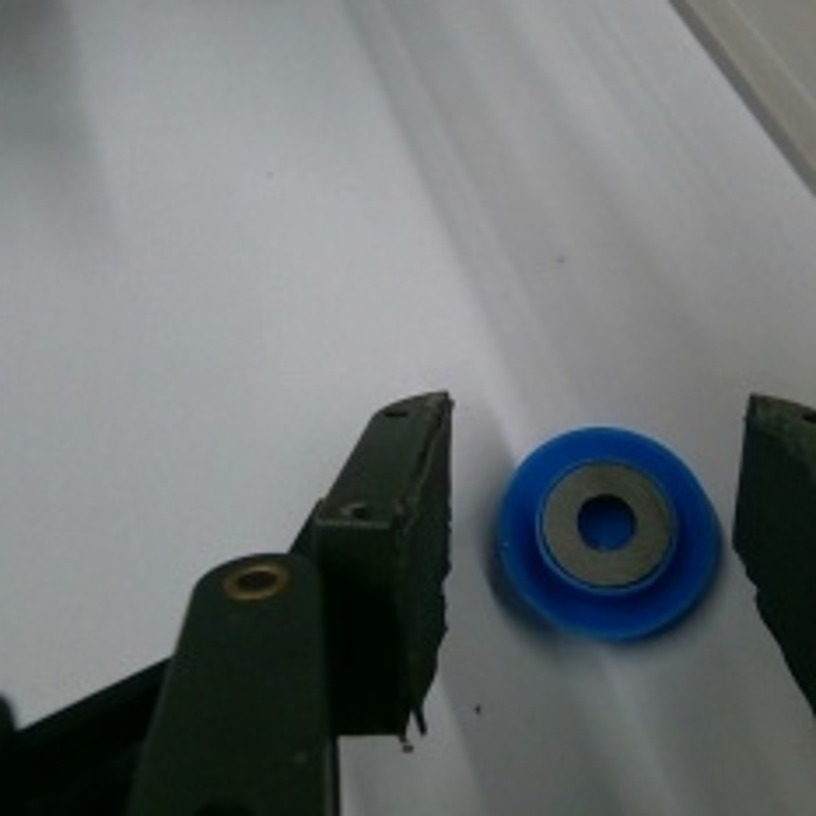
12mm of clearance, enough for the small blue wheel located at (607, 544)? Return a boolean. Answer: False
